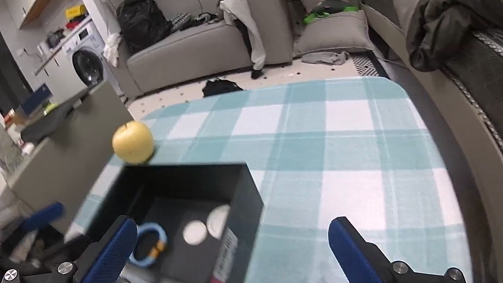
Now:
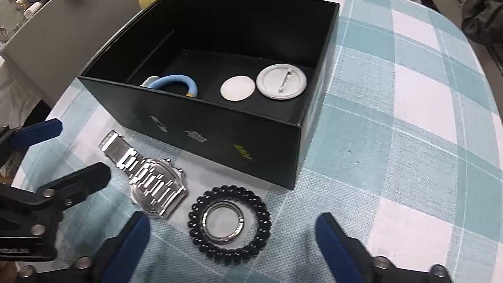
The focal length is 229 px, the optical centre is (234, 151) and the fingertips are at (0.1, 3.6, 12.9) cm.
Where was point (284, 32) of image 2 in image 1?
[217, 186]
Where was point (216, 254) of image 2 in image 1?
out of view
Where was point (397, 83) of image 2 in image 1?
[324, 192]
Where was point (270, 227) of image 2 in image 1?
out of view
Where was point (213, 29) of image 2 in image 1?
[170, 185]
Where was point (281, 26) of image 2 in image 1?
[213, 183]
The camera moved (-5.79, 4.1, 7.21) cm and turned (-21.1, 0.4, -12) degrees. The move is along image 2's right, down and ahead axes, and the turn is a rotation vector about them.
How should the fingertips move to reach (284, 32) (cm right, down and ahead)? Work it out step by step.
Match in image 1: (217, 186)
Lens distortion: too large to triangulate
Estimated depth ≈ 16.8 cm
Right of the camera ≈ 4.1 cm
Down from the camera ≈ -9.8 cm
From the fingertips = (right, down, depth) - fingertips = (4.1, -9.8, 16.8) - (0.1, 3.6, 12.9) = (4.0, -13.4, 3.9) cm
Between the fingers? no
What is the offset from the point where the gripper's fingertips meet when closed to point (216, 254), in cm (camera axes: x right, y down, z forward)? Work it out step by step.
Match in image 1: out of view, so can't triangulate
Estimated depth ≈ 12.9 cm
Right of the camera ≈ -1.1 cm
Down from the camera ≈ 6.3 cm
From the fingertips = (right, down, depth) - fingertips = (-1.1, 6.3, 12.9) - (0.1, 3.6, 12.9) = (-1.2, 2.7, 0.0) cm
Between the fingers? no
